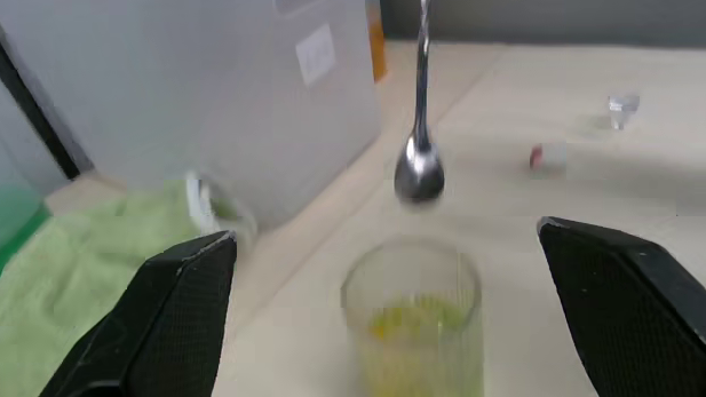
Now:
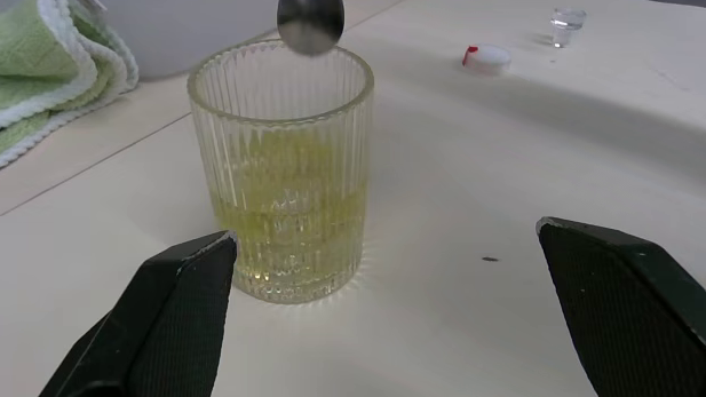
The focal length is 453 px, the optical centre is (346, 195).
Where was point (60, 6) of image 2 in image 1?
[205, 209]
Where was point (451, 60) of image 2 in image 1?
[519, 162]
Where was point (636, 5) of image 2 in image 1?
[689, 58]
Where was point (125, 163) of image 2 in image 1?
[267, 320]
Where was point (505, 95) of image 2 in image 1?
[576, 196]
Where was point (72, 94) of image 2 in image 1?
hidden
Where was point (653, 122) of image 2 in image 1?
out of view
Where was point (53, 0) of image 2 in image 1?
[199, 204]
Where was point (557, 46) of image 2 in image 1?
[617, 127]
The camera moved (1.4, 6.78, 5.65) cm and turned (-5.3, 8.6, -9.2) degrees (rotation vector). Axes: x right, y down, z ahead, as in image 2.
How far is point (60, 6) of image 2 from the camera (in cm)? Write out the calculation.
Same point in image 1: (205, 209)
Lens distortion: small
With the camera's turn undone = (205, 209) rotated by (5.3, -8.6, 9.2) degrees = (129, 137)
Shift in y = 137 - 6 = 131 px
Pixels from centre = 137 - 195 = -58 px
Depth = (focal length * move down - pixels from centre * move ahead) / shift = (453 * 6.78 - (-58) * 5.65) / 131 = (3071.34 - (-327.7)) / 131 = 3399.04 / 131 = 25.9 cm
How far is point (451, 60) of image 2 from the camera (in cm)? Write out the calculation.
Same point in image 1: (519, 162)
Lens distortion: small
With the camera's turn undone = (519, 162) rotated by (5.3, -8.6, 9.2) degrees = (452, 144)
Shift in y = 144 - 60 = 84 px
Pixels from centre = 144 - 195 = -51 px
Depth = (focal length * move down - pixels from centre * move ahead) / shift = (453 * 6.78 - (-51) * 5.65) / 84 = (3071.34 - (-288.15)) / 84 = 3359.49 / 84 = 40.0 cm
